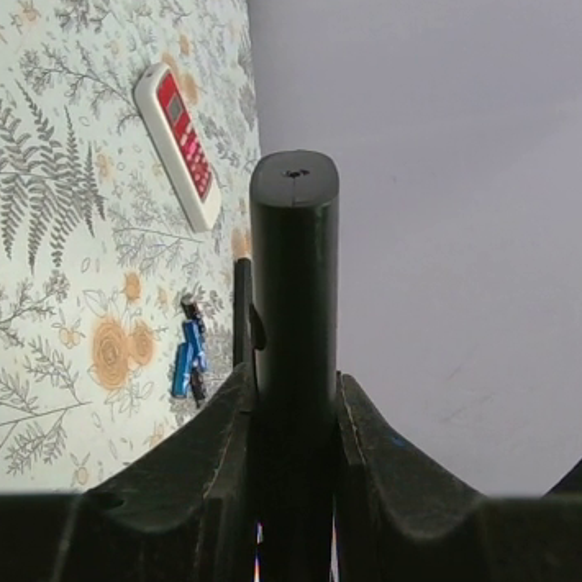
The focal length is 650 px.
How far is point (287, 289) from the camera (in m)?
0.091
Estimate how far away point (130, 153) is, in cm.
44.9
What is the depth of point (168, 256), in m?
0.491
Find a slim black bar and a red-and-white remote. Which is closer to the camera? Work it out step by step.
Slim black bar: at (292, 184), depth ≈ 9.2 cm
Red-and-white remote: at (158, 99), depth ≈ 46.6 cm
Comparison: 9.2 < 46.6
Closer: slim black bar
